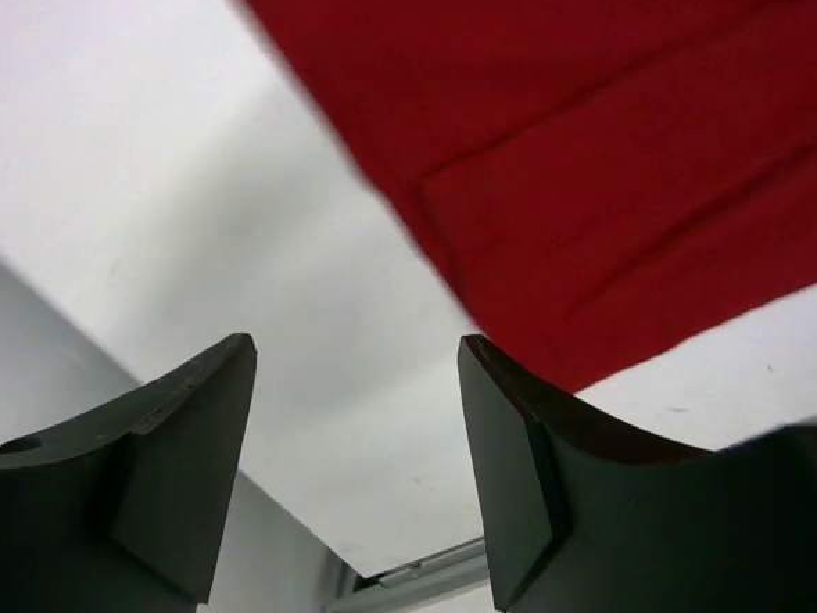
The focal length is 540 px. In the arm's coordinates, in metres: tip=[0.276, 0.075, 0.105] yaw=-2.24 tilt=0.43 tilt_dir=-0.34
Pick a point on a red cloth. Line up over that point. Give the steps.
Red cloth: at (595, 156)
Going straight down, the gripper lands at: (399, 218)
Gap right in the image ≈ 0.079 m
Gap up in the image ≈ 0.031 m
Image right, in the arm's axes = (cos(yaw), sin(yaw)) = (cos(-2.24), sin(-2.24)) = (-0.620, -0.784)
Image up, in the arm's axes = (-sin(yaw), cos(yaw)) = (0.784, -0.620)
Move = gap right × image right + gap up × image up = 0.079 × (-0.620, -0.784) + 0.031 × (0.784, -0.620) = (-0.025, -0.081) m
New position = tip + move = (0.276, 0.075) + (-0.025, -0.081) = (0.251, -0.006) m
Length of the move = √((-0.025)² + (-0.081)²) = 0.085 m
Already lined up (within 0.02 m)? 0.085 ≥ 0.02, so no
